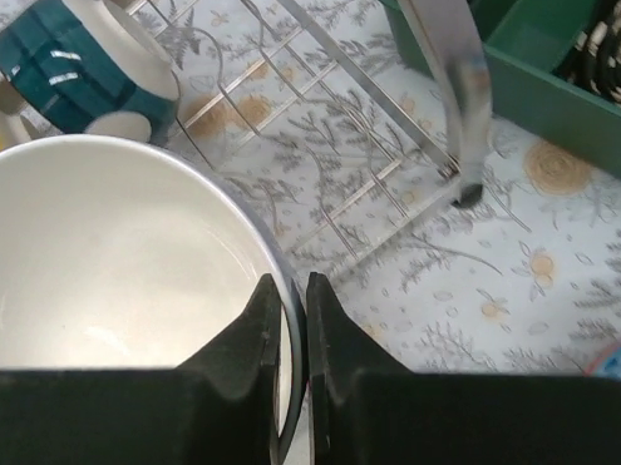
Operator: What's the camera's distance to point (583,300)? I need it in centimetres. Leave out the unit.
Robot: 29.6
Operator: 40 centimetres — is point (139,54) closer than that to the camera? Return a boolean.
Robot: True
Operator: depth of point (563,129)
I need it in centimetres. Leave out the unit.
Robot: 28.8
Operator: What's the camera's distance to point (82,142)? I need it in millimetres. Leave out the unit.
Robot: 127
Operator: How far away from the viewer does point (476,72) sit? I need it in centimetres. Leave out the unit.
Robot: 19.4
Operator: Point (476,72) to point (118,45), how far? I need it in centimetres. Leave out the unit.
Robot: 19.9
